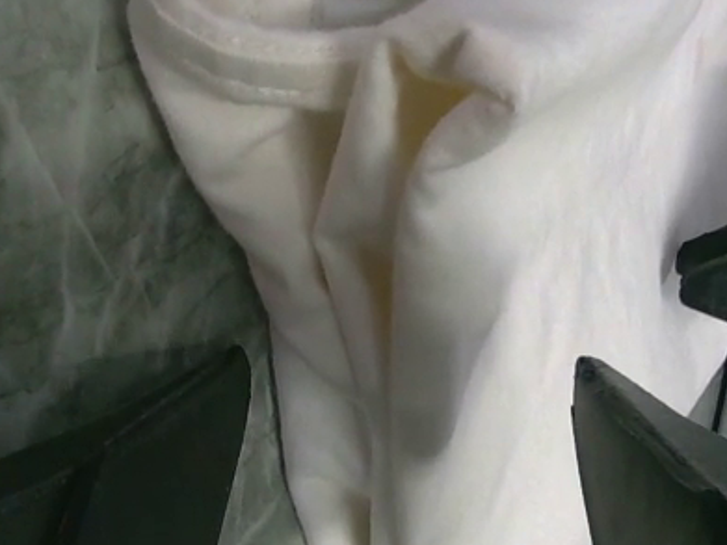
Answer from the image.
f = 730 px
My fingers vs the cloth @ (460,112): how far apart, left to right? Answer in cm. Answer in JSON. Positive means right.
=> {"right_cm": 1.0}
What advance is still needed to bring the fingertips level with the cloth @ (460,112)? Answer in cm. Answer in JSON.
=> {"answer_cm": 1.3}
